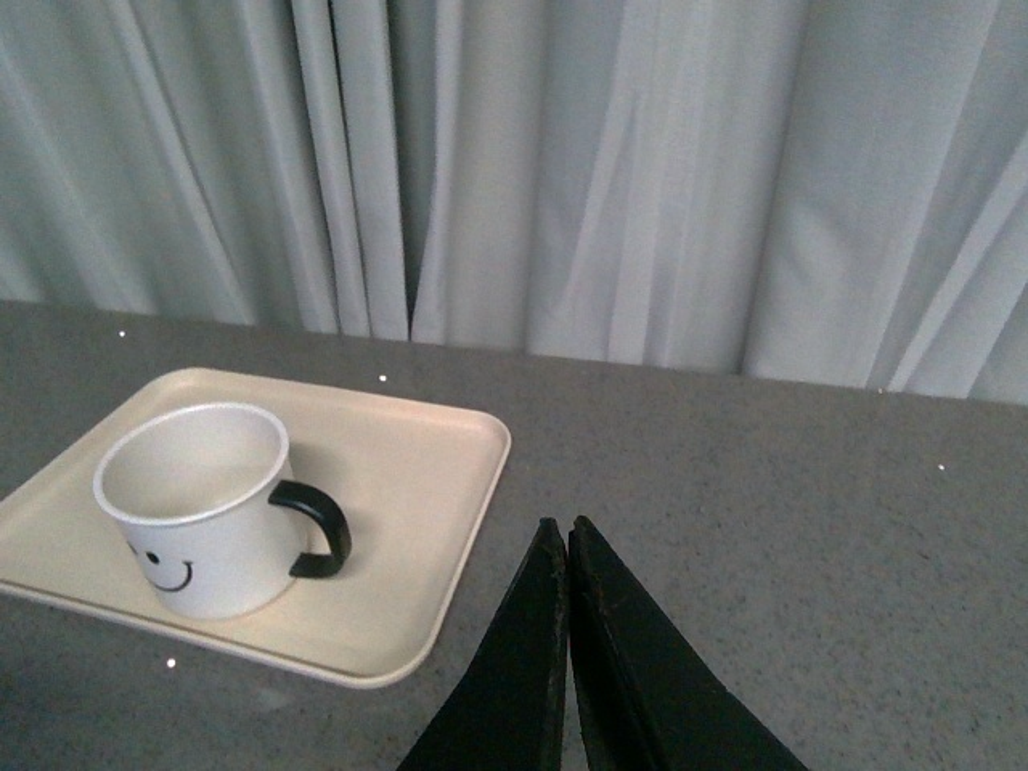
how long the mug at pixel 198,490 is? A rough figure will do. 5in
